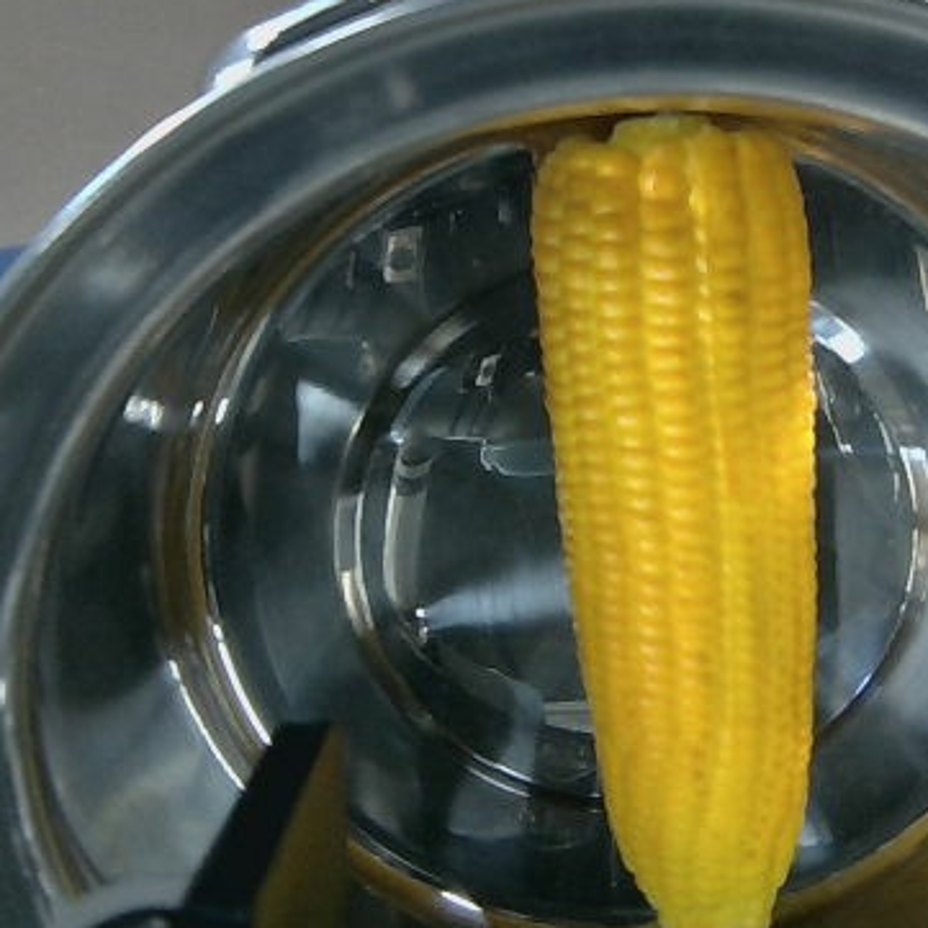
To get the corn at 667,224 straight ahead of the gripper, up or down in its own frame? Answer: Up
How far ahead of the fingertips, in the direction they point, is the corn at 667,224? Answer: Roughly 4.5 centimetres
